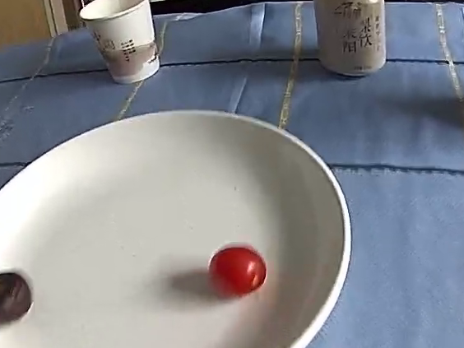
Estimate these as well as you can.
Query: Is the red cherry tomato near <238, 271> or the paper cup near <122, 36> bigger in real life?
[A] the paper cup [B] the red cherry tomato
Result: [A]
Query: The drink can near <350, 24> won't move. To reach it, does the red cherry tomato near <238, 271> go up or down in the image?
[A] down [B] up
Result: [B]
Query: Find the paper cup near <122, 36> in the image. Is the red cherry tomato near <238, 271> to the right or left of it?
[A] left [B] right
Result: [B]
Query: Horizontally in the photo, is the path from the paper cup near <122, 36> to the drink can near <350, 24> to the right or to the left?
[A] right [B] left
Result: [A]
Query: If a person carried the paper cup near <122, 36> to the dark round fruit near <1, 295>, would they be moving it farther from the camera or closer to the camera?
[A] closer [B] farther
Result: [A]
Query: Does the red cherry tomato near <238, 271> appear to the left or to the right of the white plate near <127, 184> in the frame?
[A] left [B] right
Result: [B]
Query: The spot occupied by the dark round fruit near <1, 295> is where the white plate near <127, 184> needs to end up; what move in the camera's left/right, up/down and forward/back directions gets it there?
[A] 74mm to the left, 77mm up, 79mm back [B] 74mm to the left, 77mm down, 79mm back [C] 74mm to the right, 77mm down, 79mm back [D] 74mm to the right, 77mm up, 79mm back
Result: [B]
